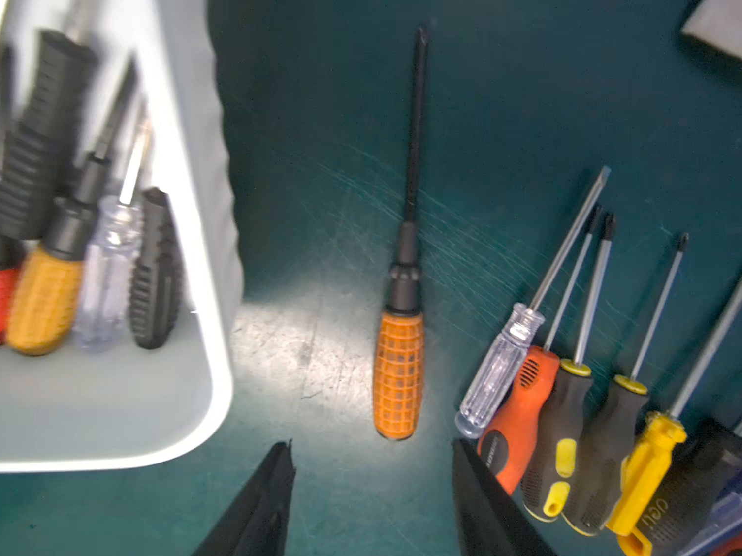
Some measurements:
- What is the forward (approach-axis) distance from the jaw tips to the screwdriver at <605, 446>?
A: 1.2 cm
B: 5.7 cm
C: 0.6 cm
D: 2.7 cm
- B
- Is the screwdriver at <605, 446> located on the left relative to the gripper in this image?
A: Yes
B: No
- B
